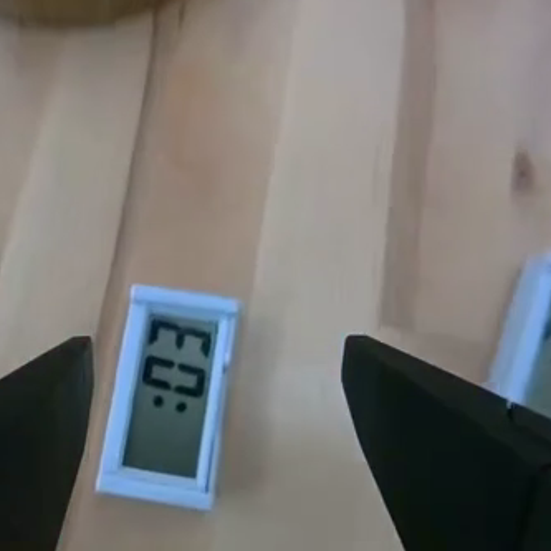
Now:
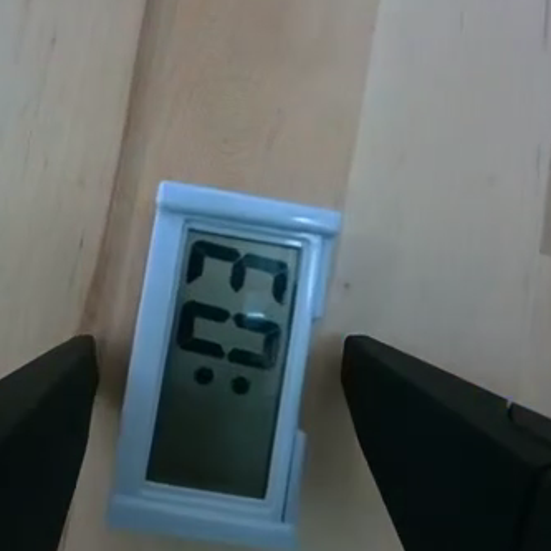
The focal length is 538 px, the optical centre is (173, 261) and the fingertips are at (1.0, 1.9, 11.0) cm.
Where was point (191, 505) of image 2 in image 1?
[149, 481]
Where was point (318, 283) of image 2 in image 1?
[227, 344]
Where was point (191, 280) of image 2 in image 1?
[151, 343]
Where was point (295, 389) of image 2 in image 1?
[213, 409]
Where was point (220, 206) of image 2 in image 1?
[168, 298]
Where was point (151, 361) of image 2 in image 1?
[125, 392]
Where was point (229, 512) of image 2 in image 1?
[173, 485]
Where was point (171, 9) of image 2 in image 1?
[143, 181]
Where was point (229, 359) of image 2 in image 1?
[174, 391]
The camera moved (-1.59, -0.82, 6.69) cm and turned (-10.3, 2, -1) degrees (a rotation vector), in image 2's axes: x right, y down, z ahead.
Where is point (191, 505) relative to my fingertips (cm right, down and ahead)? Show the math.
In image 1: (149, 481)
Lens distortion: small
With the camera's turn undone = (149, 481) rotated by (10.3, -2, 1) degrees = (129, 375)
Shift in y = 375 - 505 = -130 px
Pixels from centre = 375 - 261 = 114 px
Depth = (focal length * move down - pixels from centre * move ahead) / shift = (538 * (-0.82) - 114 * 6.69) / (-130) = (-441.16 - 762.66) / (-130) = -1203.82 / (-130) = 9.3 cm
Right of the camera = (x - centre x) * depth / focal length = (191 - 173) * 9.3 / 538 = 0.3 cm
Down from the camera = (y - centre y) * depth / focal length = (505 - 261) * 9.3 / 538 = 4.2 cm
Offset = (right, down, depth) - fingertips = (0.3, 4.2, 9.3) - (1.0, 1.9, 11.0) = (-0.7, 2.3, -1.7) cm
Would the fingertips close on that exact spot? maybe
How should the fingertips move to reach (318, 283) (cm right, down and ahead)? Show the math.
In image 1: (227, 344)
Lens distortion: small
With the camera's turn undone = (227, 344) rotated by (10.3, -2, 1) degrees = (207, 247)
Shift in x = 207 - 318 = -111 px
Pixels from centre = 207 - 173 = 34 px
Depth = (focal length * move right - pixels from centre * move ahead) / shift = (538 * (-1.59) - 34 * 6.69) / (-111) = (-855.42 - 227.46) / (-111) = -1082.88 / (-111) = 9.8 cm
Right of the camera = (x - centre x) * depth / focal length = (318 - 173) * 9.8 / 538 = 2.6 cm
Down from the camera = (y - centre y) * depth / focal length = (283 - 261) * 9.8 / 538 = 0.4 cm
Offset = (right, down, depth) - fingertips = (2.6, 0.4, 9.8) - (1.0, 1.9, 11.0) = (1.6, -1.5, -1.2) cm
Would the fingertips close on that exact spot? no
